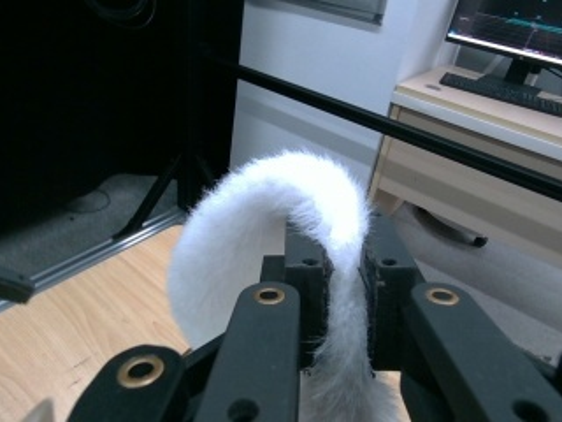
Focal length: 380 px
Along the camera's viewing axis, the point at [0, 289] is twenty-seven centimetres out.
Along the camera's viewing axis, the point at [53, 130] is one hundred thirty-nine centimetres out.
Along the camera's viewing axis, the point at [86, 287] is sixty centimetres out.
